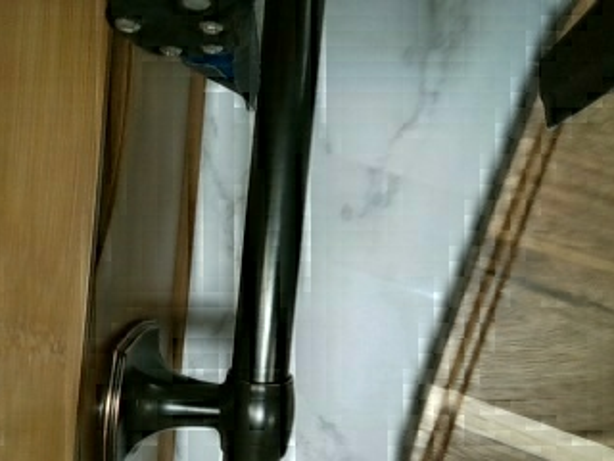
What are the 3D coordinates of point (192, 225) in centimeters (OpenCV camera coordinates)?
(-5.6, -0.2, 28.7)

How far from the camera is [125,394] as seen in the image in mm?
200

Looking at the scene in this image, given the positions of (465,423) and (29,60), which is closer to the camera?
(29,60)

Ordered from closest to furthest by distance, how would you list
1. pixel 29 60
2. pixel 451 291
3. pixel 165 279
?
pixel 29 60 < pixel 165 279 < pixel 451 291

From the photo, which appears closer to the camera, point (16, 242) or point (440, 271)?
point (16, 242)

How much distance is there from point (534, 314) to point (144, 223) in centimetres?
17.5

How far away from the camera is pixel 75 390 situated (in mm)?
164

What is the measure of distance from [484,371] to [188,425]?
136 millimetres

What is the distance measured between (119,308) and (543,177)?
188mm

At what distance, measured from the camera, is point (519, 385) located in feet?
0.893

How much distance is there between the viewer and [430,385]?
0.275m

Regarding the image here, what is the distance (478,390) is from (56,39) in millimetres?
223

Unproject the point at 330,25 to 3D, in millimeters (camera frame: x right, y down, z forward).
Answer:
(11, -97, 282)

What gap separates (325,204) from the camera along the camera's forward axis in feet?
0.942

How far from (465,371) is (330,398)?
0.065 m

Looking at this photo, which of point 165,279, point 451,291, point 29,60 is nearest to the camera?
point 29,60

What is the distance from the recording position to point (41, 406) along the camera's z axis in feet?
0.539

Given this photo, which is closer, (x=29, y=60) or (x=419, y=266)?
(x=29, y=60)

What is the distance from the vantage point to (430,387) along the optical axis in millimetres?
275

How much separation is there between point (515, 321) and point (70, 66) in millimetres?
212

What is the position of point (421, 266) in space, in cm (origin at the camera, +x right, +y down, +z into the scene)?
(5.4, 1.7, 28.6)

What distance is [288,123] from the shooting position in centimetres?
20.7

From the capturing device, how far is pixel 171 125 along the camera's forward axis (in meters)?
0.238
